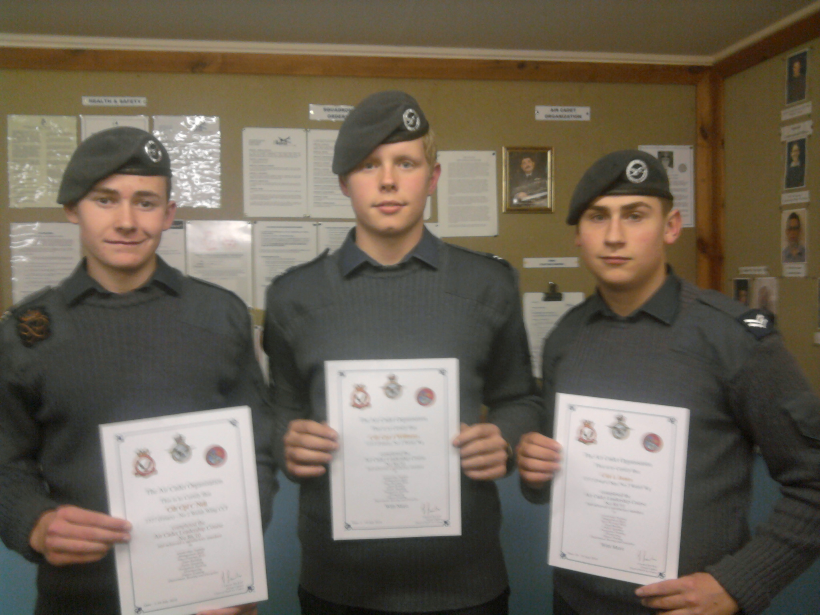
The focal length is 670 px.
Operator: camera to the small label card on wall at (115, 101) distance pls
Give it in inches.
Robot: 78.3 in
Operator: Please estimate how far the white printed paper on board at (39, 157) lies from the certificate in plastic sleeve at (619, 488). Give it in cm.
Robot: 184.5 cm
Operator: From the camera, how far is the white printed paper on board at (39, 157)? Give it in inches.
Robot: 77.8 in
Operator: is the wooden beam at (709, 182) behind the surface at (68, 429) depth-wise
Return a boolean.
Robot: true
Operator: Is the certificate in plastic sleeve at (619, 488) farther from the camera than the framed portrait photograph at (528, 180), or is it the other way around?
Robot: the framed portrait photograph
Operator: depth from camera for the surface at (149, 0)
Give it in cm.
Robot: 174.7 cm
